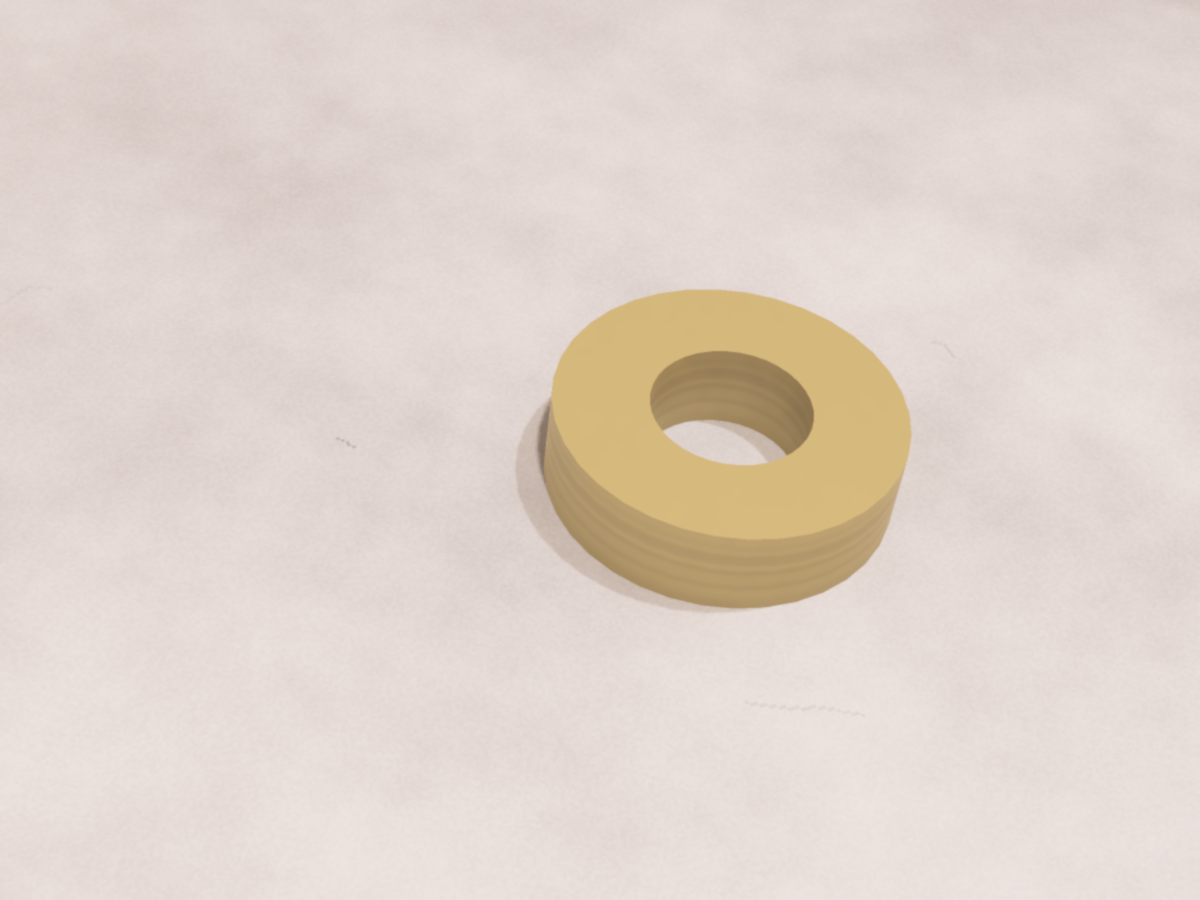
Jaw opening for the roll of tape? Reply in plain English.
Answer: Maybe 6.8 cm.
